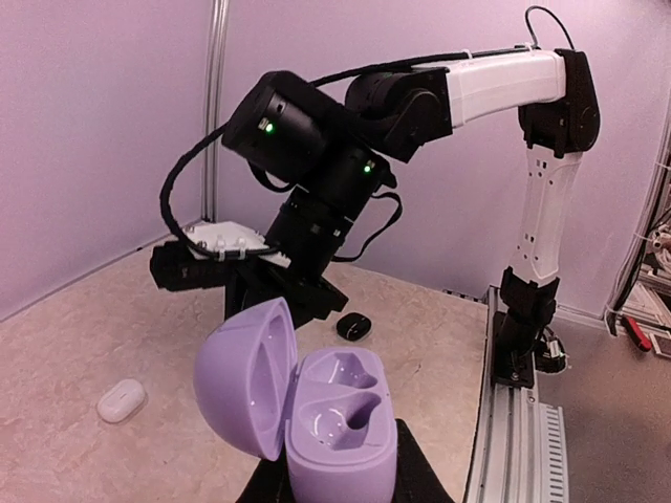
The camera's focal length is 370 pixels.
The distance between the lens and pixel column 490, row 182 is sixty-nine centimetres.
The z-distance from the camera to the lavender case located at column 341, row 420 is seven centimetres.
Of pixel column 267, row 385 and pixel column 391, row 31, the one farther from the camera is pixel column 391, row 31.
The scene depth at pixel column 377, row 159 is twenty-eight centimetres.
Between pixel column 207, row 183 and pixel column 580, row 129, the one more in the foreground is pixel column 580, row 129.
In this image, the depth of pixel column 560, row 326 is roughly sixty-three centimetres.
Measured point to point, the lavender case located at column 341, row 420 and pixel column 391, row 31 are seventy-six centimetres apart.
